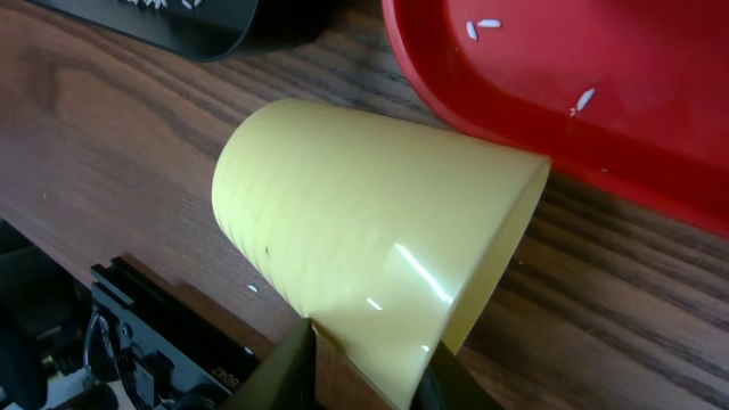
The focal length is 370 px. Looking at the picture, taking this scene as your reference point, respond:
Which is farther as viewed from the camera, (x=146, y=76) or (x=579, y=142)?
(x=146, y=76)

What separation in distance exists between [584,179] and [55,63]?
0.30 m

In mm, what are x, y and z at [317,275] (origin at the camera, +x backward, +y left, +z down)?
(-86, 11, 16)

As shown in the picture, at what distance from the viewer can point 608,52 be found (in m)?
0.10

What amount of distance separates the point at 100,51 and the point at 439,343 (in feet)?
0.80

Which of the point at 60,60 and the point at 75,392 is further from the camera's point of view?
the point at 75,392

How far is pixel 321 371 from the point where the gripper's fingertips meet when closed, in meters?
0.11

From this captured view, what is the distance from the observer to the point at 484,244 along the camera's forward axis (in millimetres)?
68

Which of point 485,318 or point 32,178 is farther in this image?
point 32,178

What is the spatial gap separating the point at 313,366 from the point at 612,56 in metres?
0.11

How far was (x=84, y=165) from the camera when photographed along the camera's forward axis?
25.1 centimetres

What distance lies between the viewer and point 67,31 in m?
0.22

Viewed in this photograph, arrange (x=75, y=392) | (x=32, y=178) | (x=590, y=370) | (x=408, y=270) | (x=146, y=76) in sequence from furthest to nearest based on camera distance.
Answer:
1. (x=75, y=392)
2. (x=32, y=178)
3. (x=146, y=76)
4. (x=590, y=370)
5. (x=408, y=270)

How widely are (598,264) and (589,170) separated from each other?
0.04 m

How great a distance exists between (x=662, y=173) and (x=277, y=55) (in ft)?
0.46

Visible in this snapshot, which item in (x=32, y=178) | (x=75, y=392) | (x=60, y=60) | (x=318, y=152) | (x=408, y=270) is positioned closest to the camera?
(x=408, y=270)

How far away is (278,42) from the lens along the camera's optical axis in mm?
128

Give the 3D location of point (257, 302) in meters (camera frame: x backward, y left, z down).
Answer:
(-0.202, 0.059, 0.053)

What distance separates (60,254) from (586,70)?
0.39 metres

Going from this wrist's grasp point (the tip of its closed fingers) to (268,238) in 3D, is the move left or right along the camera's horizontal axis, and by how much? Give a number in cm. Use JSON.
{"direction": "left", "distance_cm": 2.5}

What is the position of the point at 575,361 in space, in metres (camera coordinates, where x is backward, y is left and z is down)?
(-0.129, -0.074, 0.055)

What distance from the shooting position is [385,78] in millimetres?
135

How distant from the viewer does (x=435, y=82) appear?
0.364ft

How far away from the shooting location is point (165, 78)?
0.19 meters

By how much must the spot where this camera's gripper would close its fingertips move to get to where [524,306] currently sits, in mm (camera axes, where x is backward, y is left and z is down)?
(-37, -58, 3)

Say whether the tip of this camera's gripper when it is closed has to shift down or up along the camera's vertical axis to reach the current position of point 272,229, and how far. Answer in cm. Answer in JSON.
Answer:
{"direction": "up", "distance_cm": 2.8}

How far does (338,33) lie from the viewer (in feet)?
0.46
